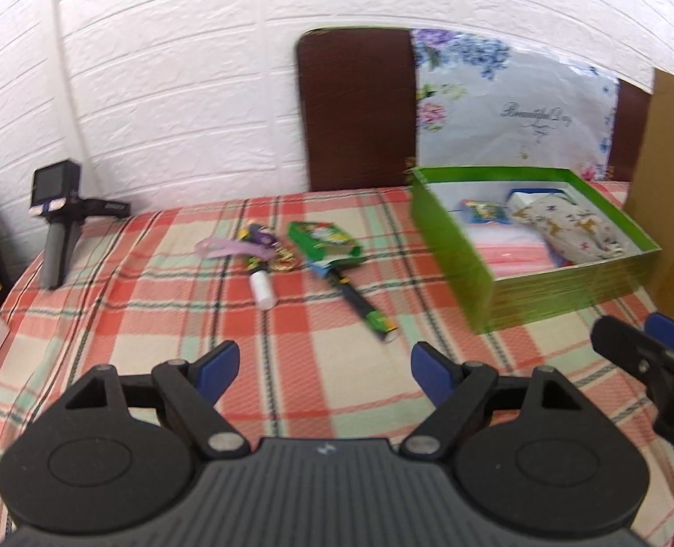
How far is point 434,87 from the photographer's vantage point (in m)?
0.409

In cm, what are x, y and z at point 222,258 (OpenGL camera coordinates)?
(-13.2, 1.7, -36.9)

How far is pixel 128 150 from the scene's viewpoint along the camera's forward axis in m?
0.422

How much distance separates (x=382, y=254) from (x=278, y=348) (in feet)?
0.517

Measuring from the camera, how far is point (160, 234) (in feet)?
1.360

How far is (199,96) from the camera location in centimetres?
39.8

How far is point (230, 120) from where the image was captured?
16.88 inches

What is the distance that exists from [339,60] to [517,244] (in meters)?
0.324

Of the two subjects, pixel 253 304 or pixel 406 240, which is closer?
pixel 253 304

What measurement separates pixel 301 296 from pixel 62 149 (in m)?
0.485

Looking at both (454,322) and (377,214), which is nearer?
(454,322)

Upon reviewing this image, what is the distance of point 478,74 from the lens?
40.1cm

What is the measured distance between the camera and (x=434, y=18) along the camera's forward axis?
36.3 centimetres

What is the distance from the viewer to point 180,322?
0.293 m

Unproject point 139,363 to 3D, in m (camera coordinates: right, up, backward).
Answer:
(-0.176, -0.082, -0.253)

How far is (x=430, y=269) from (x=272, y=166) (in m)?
0.291

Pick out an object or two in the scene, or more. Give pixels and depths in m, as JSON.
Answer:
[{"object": "green box", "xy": [476, 267], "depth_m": 0.257}, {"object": "reindeer-print pouch", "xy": [569, 229], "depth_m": 0.290}]

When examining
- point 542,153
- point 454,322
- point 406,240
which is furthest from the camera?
point 542,153
